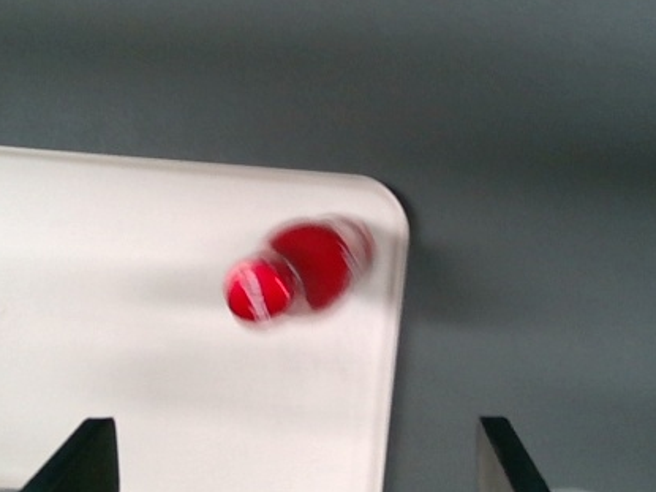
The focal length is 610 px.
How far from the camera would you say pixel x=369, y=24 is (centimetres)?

40.1 centimetres

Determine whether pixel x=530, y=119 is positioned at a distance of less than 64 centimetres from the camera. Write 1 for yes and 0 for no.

1

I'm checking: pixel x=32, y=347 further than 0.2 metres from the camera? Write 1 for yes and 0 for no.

1

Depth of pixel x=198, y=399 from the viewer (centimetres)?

44.0 centimetres

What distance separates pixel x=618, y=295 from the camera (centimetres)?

38.9 centimetres

